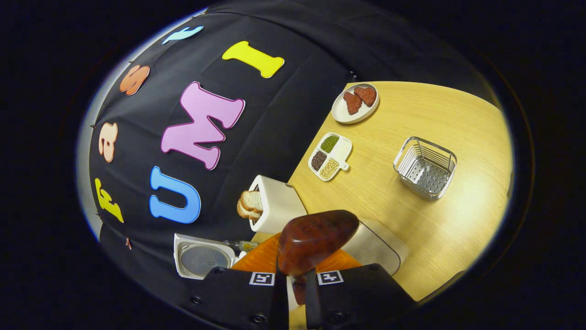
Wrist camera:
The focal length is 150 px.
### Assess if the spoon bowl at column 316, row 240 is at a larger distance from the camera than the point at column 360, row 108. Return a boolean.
false

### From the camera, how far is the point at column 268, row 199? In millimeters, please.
about 412 mm

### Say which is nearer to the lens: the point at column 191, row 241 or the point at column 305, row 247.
the point at column 305, row 247

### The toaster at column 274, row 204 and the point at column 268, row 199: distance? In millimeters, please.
about 26 mm

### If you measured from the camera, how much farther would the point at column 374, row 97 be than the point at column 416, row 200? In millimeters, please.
about 157 mm

